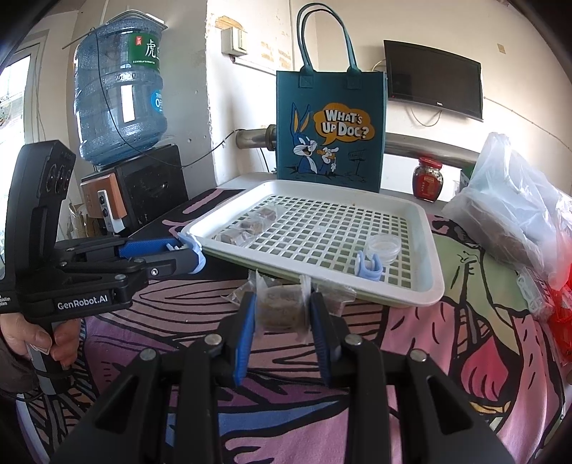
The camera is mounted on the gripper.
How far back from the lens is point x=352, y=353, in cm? 7.0
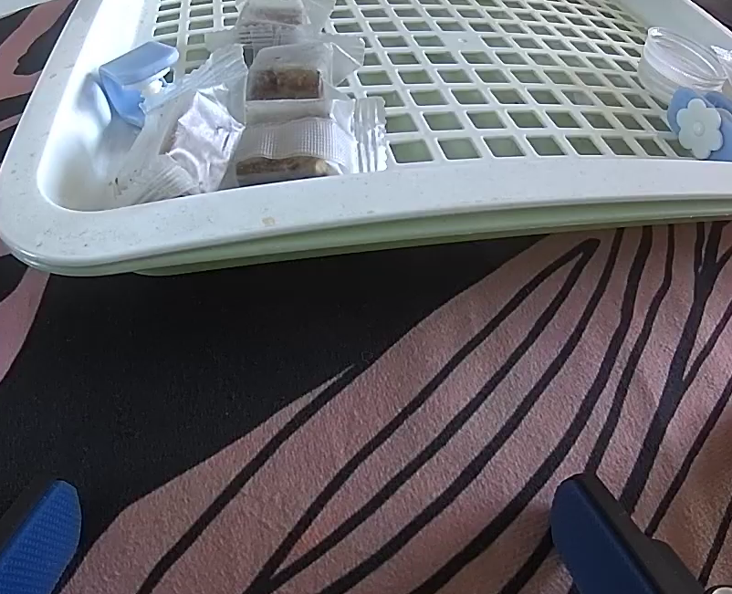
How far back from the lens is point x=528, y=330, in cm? 14.2
